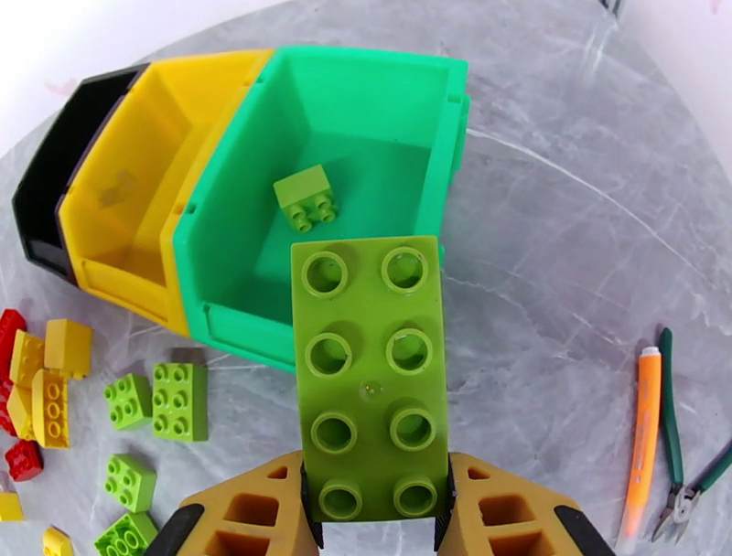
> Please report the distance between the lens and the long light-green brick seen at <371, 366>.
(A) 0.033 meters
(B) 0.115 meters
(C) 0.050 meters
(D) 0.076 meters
(D) 0.076 meters
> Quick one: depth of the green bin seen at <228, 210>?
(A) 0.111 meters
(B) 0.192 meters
(B) 0.192 meters
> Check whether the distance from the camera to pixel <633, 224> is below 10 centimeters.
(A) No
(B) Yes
(A) No
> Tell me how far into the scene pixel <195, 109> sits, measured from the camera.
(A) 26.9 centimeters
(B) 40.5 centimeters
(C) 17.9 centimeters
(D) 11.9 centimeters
(A) 26.9 centimeters
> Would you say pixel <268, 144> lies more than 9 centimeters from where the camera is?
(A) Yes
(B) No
(A) Yes
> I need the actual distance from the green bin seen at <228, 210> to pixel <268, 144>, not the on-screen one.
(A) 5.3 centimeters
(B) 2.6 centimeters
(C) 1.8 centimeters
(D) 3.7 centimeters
(A) 5.3 centimeters
